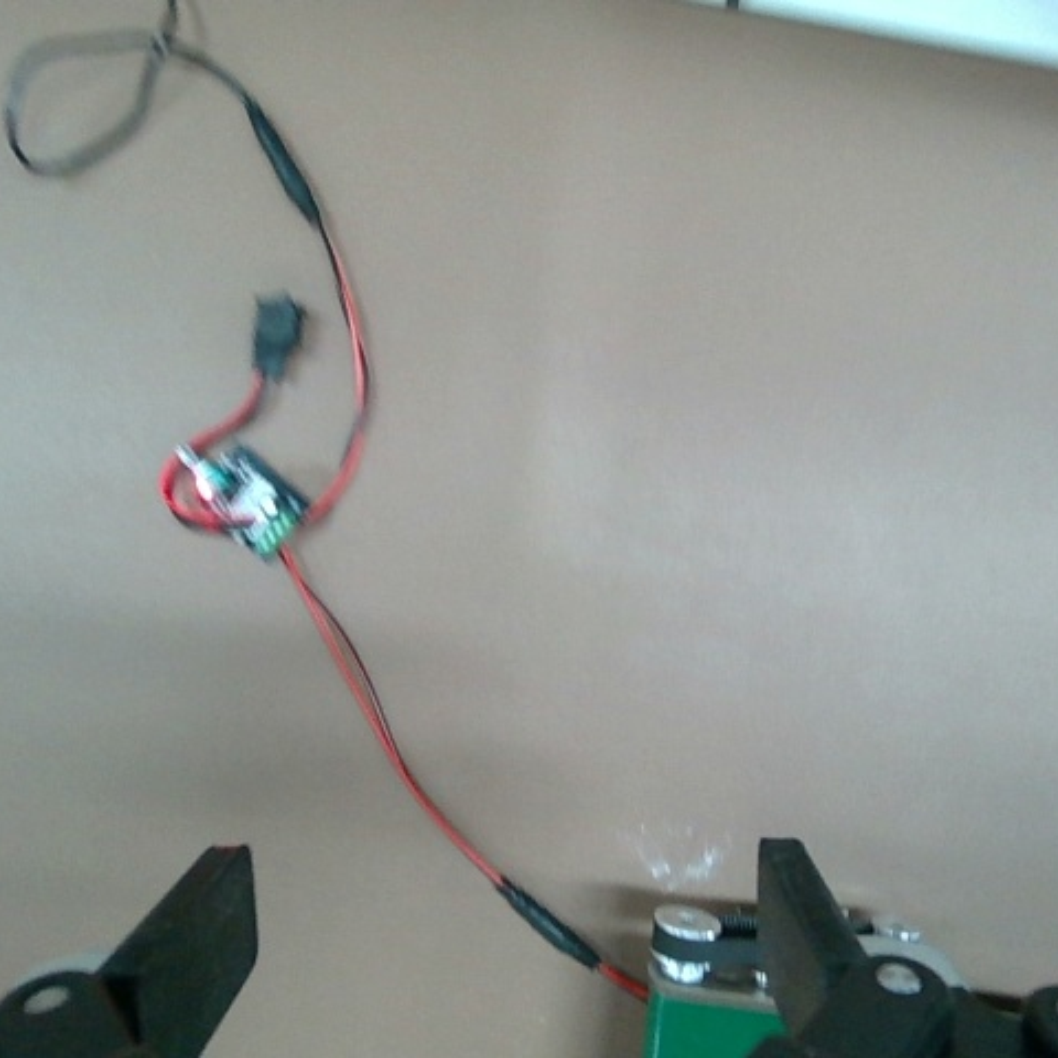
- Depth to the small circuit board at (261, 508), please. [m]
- Looks like 0.401 m.
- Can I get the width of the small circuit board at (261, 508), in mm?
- It measures about 33 mm.
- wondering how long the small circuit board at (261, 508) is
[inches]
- Roughly 2.1 in at its longest.
